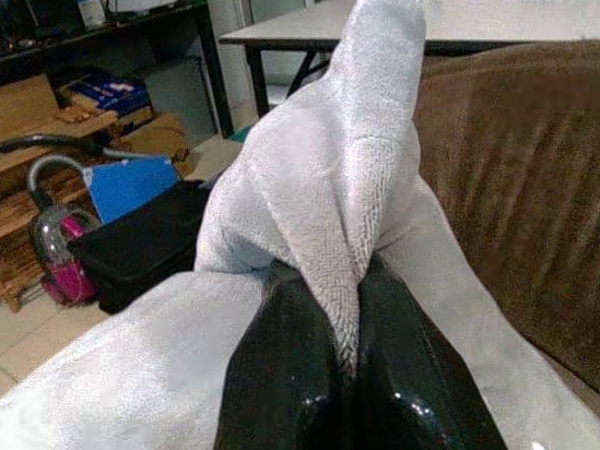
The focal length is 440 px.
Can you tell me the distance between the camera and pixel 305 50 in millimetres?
936

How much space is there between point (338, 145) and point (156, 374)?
0.065m

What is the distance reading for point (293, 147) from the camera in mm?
95

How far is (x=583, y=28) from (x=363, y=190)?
0.777m

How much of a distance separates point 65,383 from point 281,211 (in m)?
0.071

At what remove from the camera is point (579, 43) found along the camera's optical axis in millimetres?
592

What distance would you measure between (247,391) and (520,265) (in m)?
0.616

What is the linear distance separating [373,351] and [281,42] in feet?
3.229

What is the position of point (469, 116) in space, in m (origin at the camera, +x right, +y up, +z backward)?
(0.239, 0.153, -0.633)

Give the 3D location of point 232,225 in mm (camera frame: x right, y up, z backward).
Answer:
(-15, 0, -101)

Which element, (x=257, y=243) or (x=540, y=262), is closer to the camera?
(x=257, y=243)

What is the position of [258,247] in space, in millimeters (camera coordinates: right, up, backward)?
(-9, -5, -95)

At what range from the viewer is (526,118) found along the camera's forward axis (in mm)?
586

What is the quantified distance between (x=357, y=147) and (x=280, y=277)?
32 mm

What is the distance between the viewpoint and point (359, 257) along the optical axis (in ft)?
0.249

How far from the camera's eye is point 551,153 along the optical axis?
1.844 ft

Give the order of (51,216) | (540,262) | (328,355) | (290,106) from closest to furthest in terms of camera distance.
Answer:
(328,355) → (290,106) → (540,262) → (51,216)

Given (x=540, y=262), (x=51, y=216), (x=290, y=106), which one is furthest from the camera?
(x=51, y=216)

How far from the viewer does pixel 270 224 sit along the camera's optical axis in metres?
0.088

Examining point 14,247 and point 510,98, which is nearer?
point 510,98

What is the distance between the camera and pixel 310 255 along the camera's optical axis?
0.246 feet

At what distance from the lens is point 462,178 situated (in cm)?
64.0
